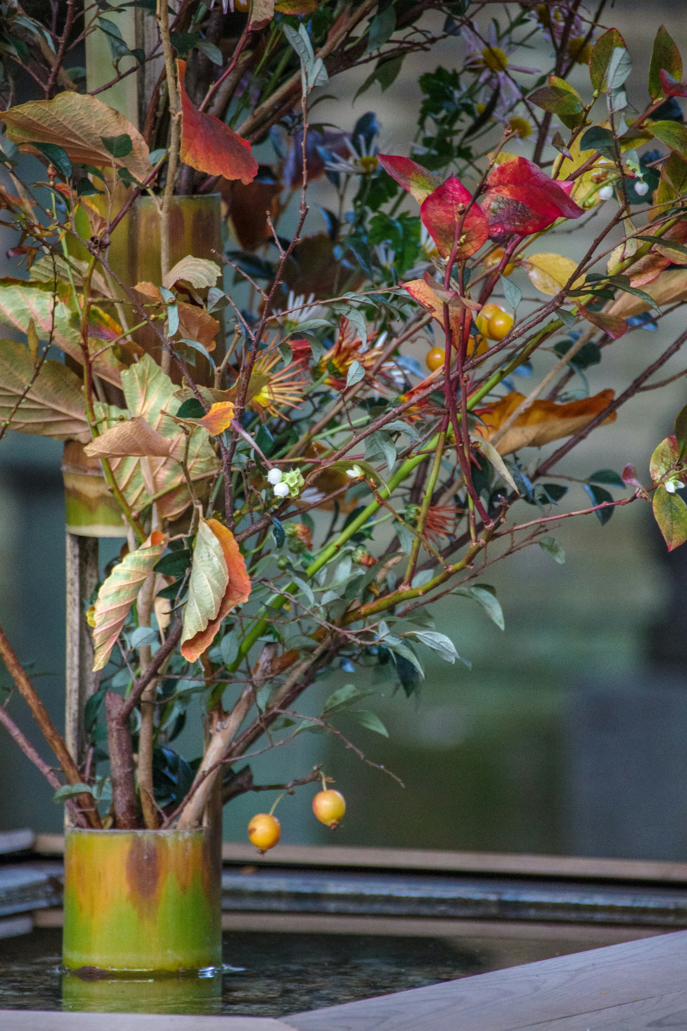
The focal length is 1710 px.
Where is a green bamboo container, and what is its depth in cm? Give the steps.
Location: (142, 902)
Endpoints: (66, 886), (218, 917)
Span in the image = √((218 − 66)² + (917 − 886)²) = 155 px
True span ≈ 10.6 cm
Depth = focal length × true span ÷ span in the image = 1710 × 10.6 ÷ 155 = 116.9 cm
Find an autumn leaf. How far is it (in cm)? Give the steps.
Location: (230, 590)
Endpoints: (194, 661), (229, 530)
Span in the image = √((229 − 194)² + (661 − 530)²) = 136 px
True span ≈ 8.2 cm
Depth = focal length × true span ÷ span in the image = 1710 × 8.2 ÷ 136 = 103.1 cm
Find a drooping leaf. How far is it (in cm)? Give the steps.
Location: (158, 470)
Endpoints: (139, 361), (174, 518)
Span in the image = √((174 − 139)² + (518 − 361)²) = 161 px
True span ≈ 10.8 cm
Depth = focal length × true span ÷ span in the image = 1710 × 10.8 ÷ 161 = 114.7 cm
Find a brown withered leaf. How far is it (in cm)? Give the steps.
Location: (541, 420)
Endpoints: (475, 430), (614, 411)
Span in the image = √((614 − 475)² + (430 − 411)²) = 140 px
True span ≈ 9.9 cm
Depth = focal length × true span ÷ span in the image = 1710 × 9.9 ÷ 140 = 120.9 cm
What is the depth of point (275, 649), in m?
1.217
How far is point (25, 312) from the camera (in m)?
1.170
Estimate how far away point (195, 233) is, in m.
1.214
